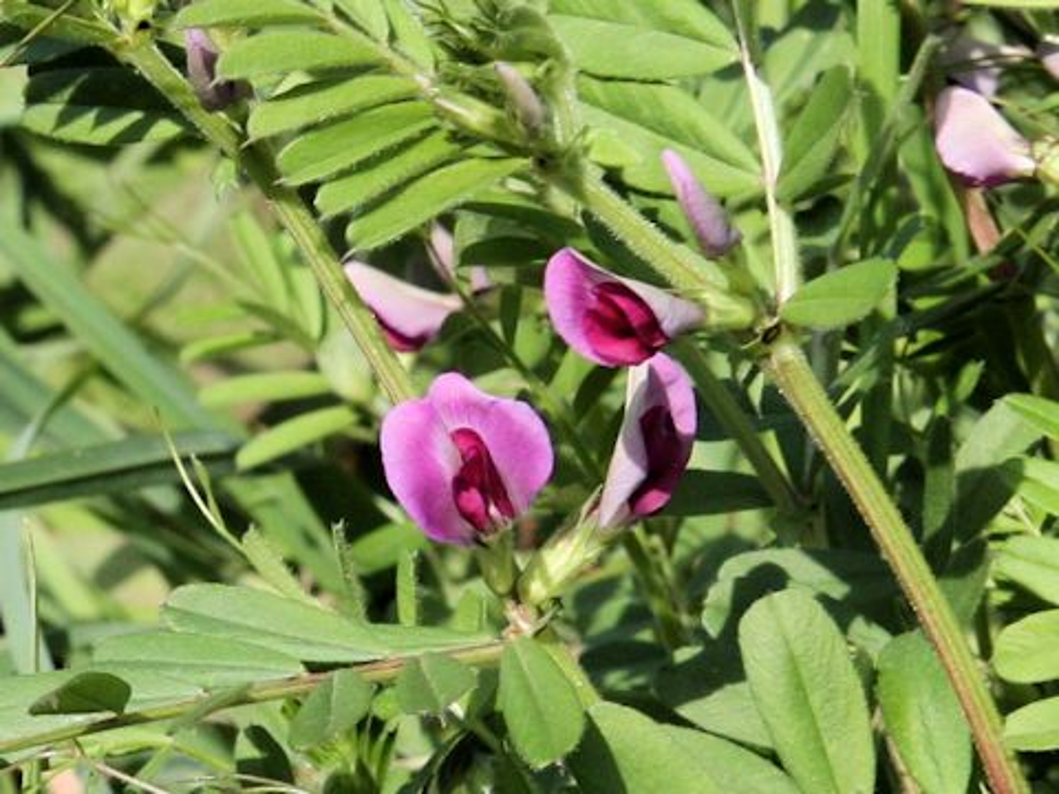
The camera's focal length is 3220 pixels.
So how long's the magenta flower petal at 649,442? approximately 1.4 centimeters
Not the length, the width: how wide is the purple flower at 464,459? approximately 1.4 centimeters
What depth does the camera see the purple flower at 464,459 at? approximately 26.7 centimeters
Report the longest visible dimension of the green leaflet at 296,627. approximately 2.6 centimeters
